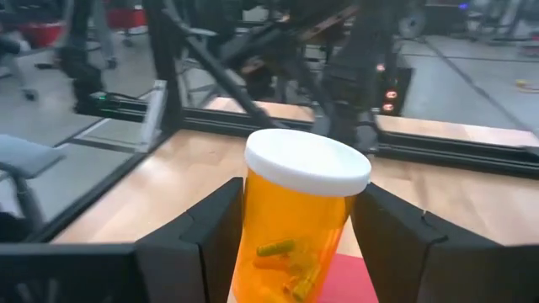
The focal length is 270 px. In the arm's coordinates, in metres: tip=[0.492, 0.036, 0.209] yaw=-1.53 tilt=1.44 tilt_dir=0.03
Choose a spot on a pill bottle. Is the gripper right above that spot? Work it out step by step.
Pill bottle: at (302, 220)
Spot straight below the gripper: (296, 196)
Gap right in the image ≈ 0.000 m
Gap up in the image ≈ -0.021 m
Image right, in the arm's axes = (cos(yaw), sin(yaw)) = (cos(-1.53), sin(-1.53)) = (0.041, -0.999)
Image up, in the arm's axes = (-sin(yaw), cos(yaw)) = (0.999, 0.041)
Move = gap right · image right + gap up · image up = 0.000 · (0.041, -0.999) + (-0.021) · (0.999, 0.041) = (-0.021, -0.001) m
Target = tip + move = (0.492, 0.036) + (-0.021, -0.001) = (0.471, 0.035) m
Length of the move = √((-0.021)² + (-0.001)²) = 0.021 m
Lined up (within 0.02 m)? 0.021 ≥ 0.02, so no
